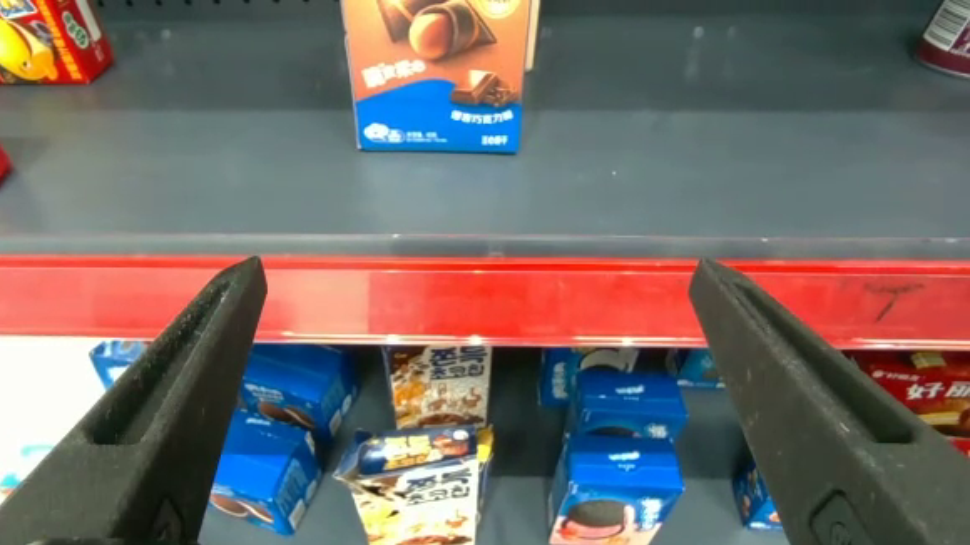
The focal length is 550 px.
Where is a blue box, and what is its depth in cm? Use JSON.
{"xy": [439, 76], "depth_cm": 25.5}
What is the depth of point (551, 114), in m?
0.310
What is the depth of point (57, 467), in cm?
7.3
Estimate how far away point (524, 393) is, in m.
0.628
